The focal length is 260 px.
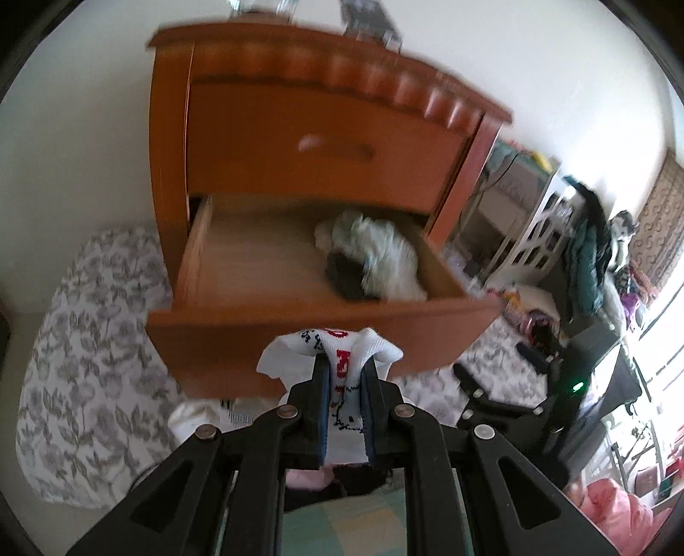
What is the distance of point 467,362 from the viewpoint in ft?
1.855

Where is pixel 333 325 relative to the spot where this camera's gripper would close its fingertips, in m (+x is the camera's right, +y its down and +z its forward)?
(-0.006, -0.009, 0.083)

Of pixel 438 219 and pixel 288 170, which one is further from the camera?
pixel 438 219

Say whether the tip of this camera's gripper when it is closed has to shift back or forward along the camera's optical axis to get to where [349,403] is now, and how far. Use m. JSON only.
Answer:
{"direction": "back", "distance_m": 0.023}

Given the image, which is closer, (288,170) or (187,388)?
(187,388)

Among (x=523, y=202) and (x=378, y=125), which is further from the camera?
(x=523, y=202)

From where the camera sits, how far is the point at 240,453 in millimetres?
62

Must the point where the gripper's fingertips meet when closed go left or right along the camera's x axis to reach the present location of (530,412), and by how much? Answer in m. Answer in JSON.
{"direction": "right", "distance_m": 0.162}

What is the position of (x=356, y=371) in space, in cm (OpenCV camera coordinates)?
(0.7, 3.3, 10.8)

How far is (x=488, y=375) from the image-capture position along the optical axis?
550 mm

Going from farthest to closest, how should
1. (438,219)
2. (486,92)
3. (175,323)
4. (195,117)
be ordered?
(486,92) > (438,219) > (195,117) > (175,323)

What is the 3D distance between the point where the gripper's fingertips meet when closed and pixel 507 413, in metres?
0.162

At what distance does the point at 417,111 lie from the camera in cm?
27.1

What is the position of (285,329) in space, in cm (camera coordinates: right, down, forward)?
(-4.3, 2.8, 20.1)

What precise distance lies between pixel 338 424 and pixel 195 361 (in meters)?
0.157

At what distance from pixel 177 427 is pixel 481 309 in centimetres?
40.7

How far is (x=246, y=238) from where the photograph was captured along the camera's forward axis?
0.402 m

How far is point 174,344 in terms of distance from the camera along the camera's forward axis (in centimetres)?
17.7

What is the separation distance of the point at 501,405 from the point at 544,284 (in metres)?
1.021

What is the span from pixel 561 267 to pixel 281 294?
106.3 centimetres

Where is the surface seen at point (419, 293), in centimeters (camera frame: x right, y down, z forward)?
(11.6, -0.1, 37.7)

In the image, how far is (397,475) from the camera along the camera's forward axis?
34.3cm

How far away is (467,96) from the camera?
9.45 inches

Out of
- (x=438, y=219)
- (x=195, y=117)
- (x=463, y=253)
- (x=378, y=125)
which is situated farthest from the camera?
(x=463, y=253)

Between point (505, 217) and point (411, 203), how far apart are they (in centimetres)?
59.3

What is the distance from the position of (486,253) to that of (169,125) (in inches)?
45.72

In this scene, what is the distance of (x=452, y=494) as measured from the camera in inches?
1.66
